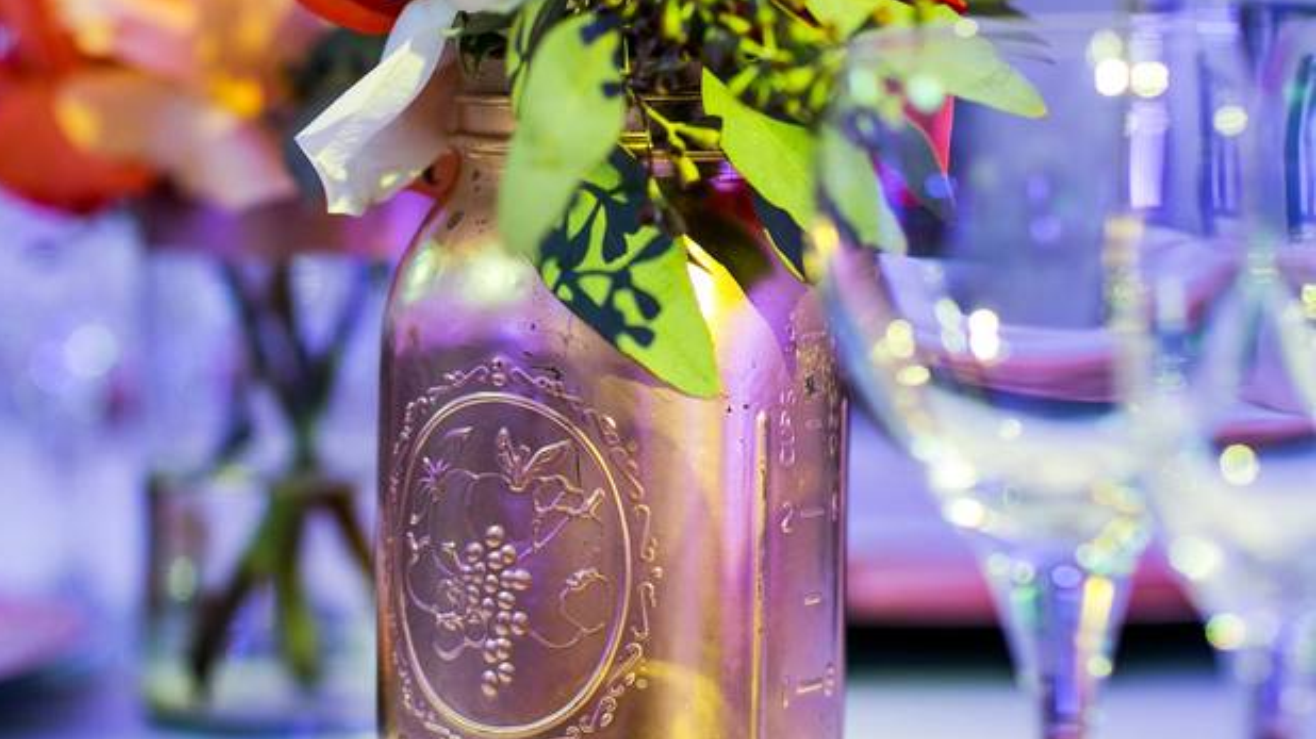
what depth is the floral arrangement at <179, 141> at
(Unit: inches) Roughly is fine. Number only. 42
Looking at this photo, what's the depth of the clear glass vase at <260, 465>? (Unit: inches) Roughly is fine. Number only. 44
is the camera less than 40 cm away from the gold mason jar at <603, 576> nope
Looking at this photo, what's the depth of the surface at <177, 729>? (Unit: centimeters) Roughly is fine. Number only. 109
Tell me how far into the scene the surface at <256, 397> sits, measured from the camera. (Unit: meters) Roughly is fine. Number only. 1.11
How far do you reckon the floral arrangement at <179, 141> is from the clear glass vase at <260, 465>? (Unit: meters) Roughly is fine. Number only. 0.09
